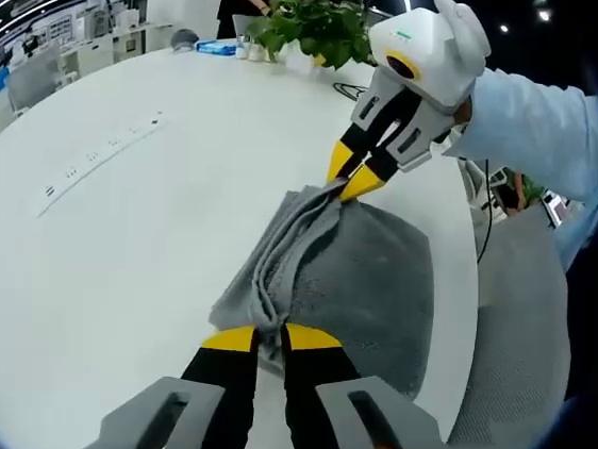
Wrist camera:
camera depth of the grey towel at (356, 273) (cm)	17.2
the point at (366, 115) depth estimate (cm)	18.2
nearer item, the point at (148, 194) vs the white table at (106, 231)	white table at (106, 231)
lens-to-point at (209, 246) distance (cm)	19.4
